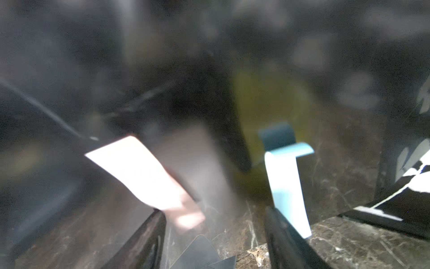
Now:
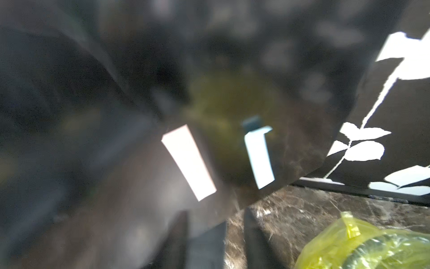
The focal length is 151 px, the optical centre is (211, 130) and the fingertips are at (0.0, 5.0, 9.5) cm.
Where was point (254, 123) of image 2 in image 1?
[279, 132]
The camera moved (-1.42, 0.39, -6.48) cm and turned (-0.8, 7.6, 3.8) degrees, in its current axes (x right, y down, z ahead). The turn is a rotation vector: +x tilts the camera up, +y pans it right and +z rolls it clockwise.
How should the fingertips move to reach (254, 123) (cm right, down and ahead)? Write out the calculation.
In image 1: (279, 132)
Lens distortion: small
With the camera's turn undone = (279, 132) rotated by (0.8, -7.6, -3.8) degrees = (256, 126)
Shift in y = 126 − 123 = 3 px, too small to triangulate
Depth ≈ 14.4 cm
Right of the camera = (x − centre x) × depth / focal length = (254 − 211) × 14.4 / 151 = 4.1 cm
Down from the camera = (y − centre y) × depth / focal length = (123 − 130) × 14.4 / 151 = -0.7 cm
From the fingertips = (right, down, depth) − fingertips = (4.1, -0.7, 14.4) − (0.0, 5.0, 9.5) = (4.1, -5.7, 4.9) cm
Would closing now pinch that exact spot? no
